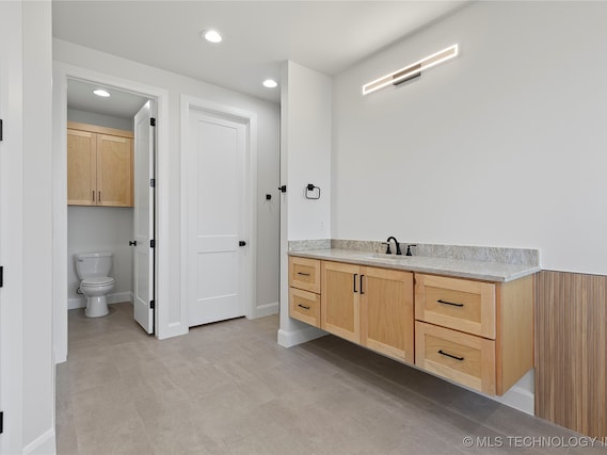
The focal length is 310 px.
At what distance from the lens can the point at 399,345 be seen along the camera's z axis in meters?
1.96

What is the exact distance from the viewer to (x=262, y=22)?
2.39m

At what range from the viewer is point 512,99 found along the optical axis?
191 centimetres

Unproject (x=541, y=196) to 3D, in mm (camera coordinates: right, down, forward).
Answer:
(1418, -184, 1788)

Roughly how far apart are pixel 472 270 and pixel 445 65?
1.57m

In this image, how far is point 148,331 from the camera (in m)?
3.25

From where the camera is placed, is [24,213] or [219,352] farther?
[219,352]

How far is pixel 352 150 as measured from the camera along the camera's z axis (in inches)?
119

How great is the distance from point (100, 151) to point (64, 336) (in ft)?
8.21

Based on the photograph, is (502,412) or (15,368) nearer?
(15,368)

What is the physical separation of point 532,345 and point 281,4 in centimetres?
275

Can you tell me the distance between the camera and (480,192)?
2.08 metres

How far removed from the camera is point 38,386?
151 centimetres

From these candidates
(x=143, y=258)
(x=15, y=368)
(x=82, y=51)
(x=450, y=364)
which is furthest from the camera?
(x=143, y=258)

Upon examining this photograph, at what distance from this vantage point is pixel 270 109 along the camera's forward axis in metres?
3.94

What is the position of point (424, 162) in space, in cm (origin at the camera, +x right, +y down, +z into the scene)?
(96, -52, 242)

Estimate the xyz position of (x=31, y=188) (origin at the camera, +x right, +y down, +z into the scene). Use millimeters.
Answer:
(-1266, -184, 1508)

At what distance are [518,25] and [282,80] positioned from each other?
1934mm

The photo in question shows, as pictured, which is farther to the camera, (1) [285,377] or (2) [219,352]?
(2) [219,352]

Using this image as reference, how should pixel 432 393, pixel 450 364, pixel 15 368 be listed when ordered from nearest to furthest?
pixel 15 368
pixel 450 364
pixel 432 393

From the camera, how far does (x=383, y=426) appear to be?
5.74 feet

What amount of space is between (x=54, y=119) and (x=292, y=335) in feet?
9.00

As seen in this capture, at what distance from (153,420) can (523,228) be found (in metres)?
2.50
